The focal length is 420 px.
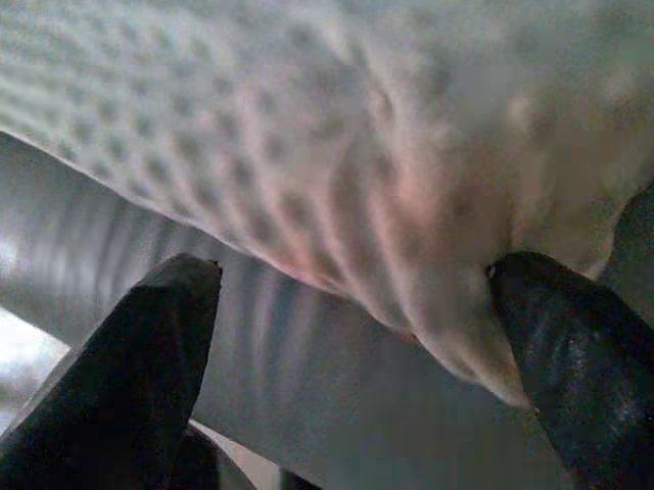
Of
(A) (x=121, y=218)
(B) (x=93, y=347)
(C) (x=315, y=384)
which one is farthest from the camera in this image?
(A) (x=121, y=218)

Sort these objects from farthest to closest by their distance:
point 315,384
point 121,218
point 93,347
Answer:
point 121,218, point 315,384, point 93,347

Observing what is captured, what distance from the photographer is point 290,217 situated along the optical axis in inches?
4.53

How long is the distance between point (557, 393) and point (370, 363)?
0.209ft

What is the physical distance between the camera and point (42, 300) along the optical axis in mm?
217

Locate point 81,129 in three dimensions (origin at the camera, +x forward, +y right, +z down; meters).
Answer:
(0.155, -0.093, -0.042)

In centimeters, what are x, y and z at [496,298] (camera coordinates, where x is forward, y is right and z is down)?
(9.5, 3.9, 1.3)

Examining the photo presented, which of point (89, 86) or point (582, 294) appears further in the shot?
point (89, 86)

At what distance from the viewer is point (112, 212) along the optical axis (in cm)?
19.5

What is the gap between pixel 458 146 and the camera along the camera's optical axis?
0.087 metres

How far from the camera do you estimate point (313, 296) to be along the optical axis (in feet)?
0.447

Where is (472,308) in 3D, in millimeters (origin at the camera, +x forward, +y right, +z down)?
(96, 34, 16)

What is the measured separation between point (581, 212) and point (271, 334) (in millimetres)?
103

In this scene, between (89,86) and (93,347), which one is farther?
(89,86)

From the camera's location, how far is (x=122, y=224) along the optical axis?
190mm

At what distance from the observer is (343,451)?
14.5 centimetres

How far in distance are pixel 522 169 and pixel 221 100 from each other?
0.281 feet

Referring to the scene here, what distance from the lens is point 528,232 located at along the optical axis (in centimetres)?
9.4

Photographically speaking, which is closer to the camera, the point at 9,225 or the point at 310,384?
the point at 310,384

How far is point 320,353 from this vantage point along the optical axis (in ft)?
0.462

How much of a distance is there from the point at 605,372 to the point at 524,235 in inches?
1.49

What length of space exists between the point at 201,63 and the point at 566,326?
0.118 metres
